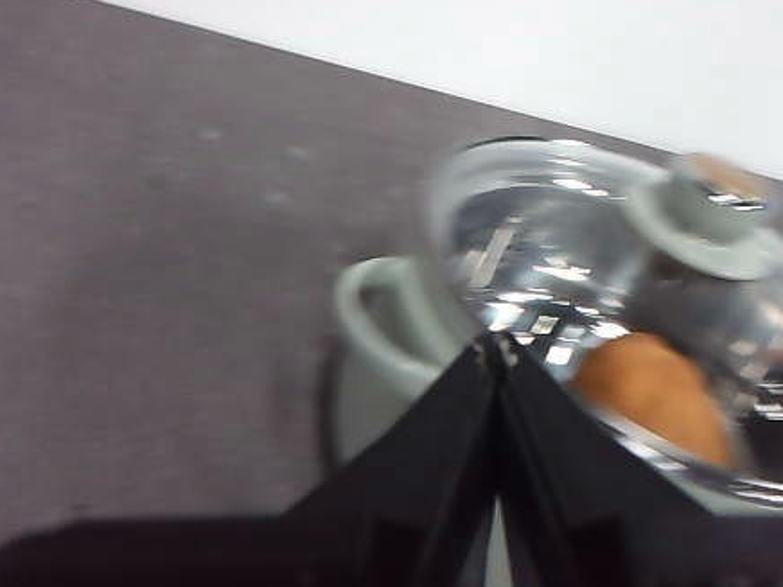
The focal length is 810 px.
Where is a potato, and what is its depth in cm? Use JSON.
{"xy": [659, 395], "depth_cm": 36.2}
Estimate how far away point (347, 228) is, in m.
0.57
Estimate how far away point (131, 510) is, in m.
0.33
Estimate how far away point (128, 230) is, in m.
0.48
